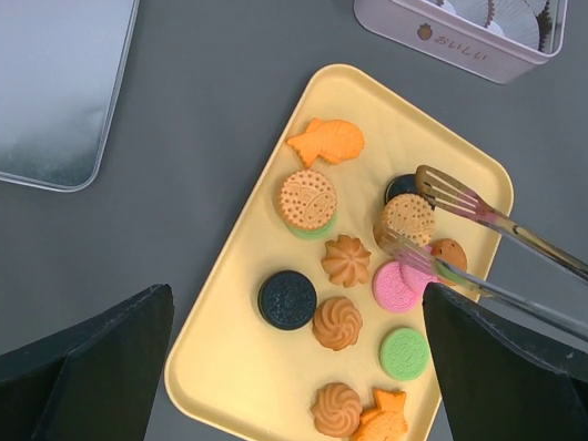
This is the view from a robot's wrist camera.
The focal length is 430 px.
Q: Tell me how far into the scene the point at (460,319) sits, measured from the camera. Report lengths in centimeters. No need to be exact.
A: 11
Q: Is the separation between the point at (441,89) and the camera under 20 centimeters?
A: no
Q: Say the depth of the point at (73,305). Report lengths in centimeters. No need to be exact.
A: 29
